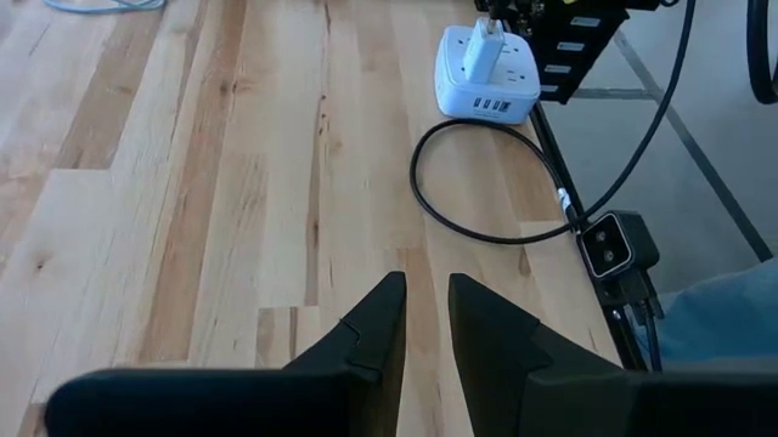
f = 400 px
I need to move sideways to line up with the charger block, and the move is 3.8 in right.
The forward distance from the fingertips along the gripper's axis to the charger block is 12.4 in.
